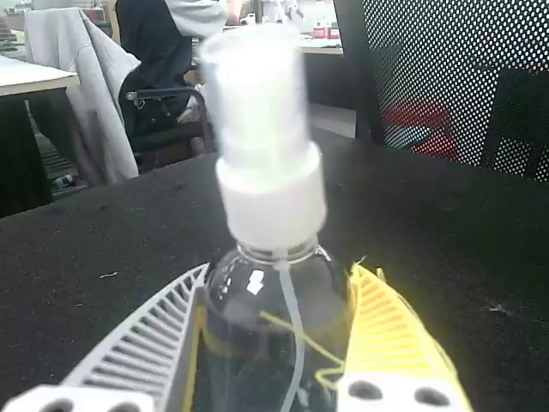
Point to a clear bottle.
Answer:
(256, 300)

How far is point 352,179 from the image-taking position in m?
0.374

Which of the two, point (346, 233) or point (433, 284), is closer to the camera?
point (433, 284)

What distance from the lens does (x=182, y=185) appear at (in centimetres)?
37.3

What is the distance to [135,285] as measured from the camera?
248mm

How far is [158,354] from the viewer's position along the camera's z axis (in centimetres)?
8.9

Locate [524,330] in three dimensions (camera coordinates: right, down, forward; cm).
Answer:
(13.8, 6.8, 20.7)

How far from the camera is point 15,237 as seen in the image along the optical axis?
0.302m

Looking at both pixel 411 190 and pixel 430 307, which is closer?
pixel 430 307

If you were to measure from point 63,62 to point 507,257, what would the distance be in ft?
3.704

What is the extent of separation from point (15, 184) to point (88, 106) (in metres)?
0.279

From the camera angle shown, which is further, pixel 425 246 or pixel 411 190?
pixel 411 190

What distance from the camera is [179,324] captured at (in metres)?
0.097

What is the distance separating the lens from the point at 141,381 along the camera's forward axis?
8.2cm

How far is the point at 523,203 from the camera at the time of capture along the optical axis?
0.325m

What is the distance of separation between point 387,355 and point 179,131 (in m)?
1.269

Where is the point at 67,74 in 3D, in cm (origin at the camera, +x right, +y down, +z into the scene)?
(-47.7, -30.9, 95.2)

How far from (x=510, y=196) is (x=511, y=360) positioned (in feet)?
0.632
